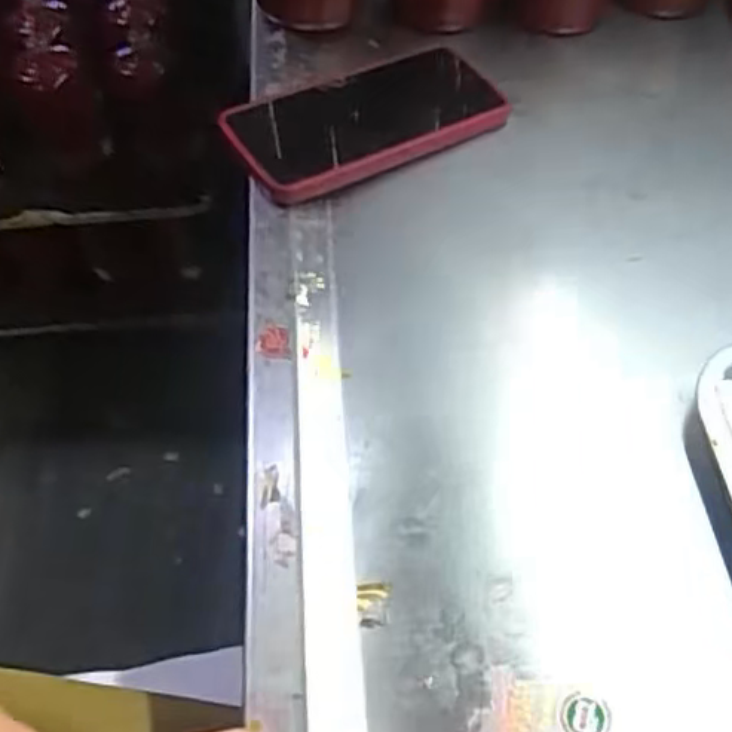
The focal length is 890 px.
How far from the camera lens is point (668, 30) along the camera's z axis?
0.623m

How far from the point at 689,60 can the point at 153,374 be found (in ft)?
2.980

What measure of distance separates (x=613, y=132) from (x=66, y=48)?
697 millimetres

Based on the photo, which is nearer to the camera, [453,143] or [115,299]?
[453,143]

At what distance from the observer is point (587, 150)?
55.0 centimetres

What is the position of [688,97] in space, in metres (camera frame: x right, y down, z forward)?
(0.220, -0.183, 0.579)

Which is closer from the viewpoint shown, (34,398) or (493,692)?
(493,692)

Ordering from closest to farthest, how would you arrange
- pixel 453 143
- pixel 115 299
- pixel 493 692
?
1. pixel 493 692
2. pixel 453 143
3. pixel 115 299

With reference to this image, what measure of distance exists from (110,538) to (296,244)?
817 millimetres

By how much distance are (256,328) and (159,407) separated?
35.08 inches

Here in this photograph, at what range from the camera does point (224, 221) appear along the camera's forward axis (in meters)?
1.192

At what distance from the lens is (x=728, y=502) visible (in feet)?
1.245

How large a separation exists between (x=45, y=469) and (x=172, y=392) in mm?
193

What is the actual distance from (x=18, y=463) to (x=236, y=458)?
0.958 feet

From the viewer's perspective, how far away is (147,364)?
1299mm

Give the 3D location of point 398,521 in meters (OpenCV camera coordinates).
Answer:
(0.015, 0.066, 0.389)

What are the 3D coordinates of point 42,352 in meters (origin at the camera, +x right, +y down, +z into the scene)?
(-0.446, -0.022, 1.290)

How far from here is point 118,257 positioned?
1.242 metres

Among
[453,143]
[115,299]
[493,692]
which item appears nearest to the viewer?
[493,692]

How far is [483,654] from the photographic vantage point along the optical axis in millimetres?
354

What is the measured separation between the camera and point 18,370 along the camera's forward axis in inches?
50.82

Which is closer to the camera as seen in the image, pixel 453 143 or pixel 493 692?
pixel 493 692

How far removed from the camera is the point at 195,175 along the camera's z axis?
41.34 inches
